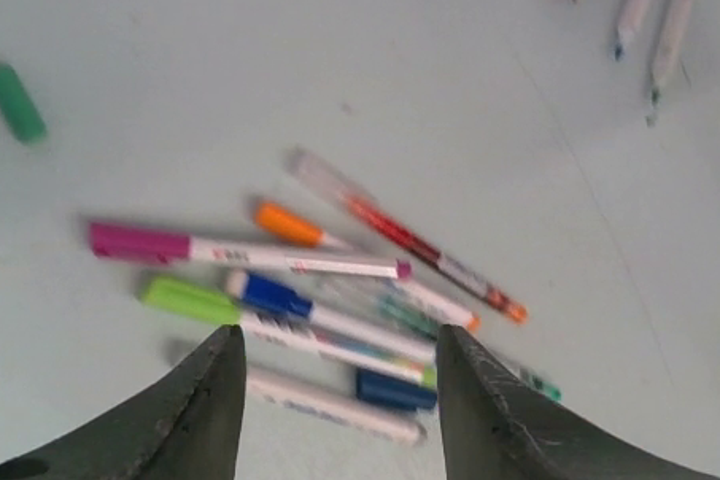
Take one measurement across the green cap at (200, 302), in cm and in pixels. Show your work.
Actual size ~ 4.0 cm
Edge pixels: (147, 287), (238, 314)
Size in pixels = sqrt((238 - 147)**2 + (314 - 287)**2) = 95 px
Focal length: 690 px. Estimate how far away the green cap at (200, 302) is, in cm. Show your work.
Depth = focal length * actual size / size in pixels = 690 * 4.0 / 95 = 29.1 cm
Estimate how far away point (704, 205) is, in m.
0.43
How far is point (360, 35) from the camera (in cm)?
34.7
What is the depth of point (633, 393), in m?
0.39
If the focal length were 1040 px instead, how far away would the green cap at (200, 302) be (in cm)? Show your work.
Depth = focal length * actual size / size in pixels = 1040 * 4.0 / 95 = 43.8 cm
